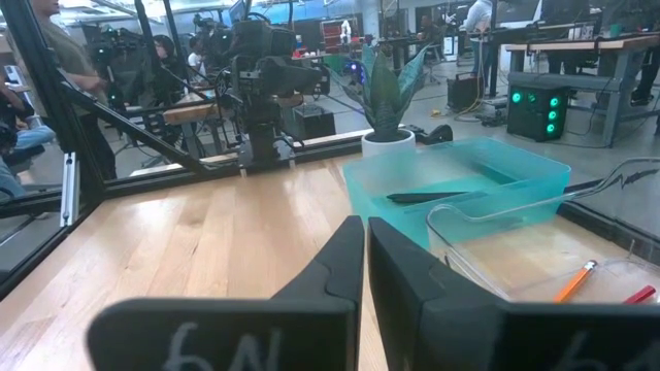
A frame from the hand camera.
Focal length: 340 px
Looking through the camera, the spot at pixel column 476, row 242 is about three hundred ninety-three millimetres away.
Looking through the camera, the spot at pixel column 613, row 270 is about three hundred twenty-four millimetres away.
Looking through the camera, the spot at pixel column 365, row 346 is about two hundred seventy-eight millimetres away.
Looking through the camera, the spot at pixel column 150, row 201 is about six hundred forty-four millimetres away.
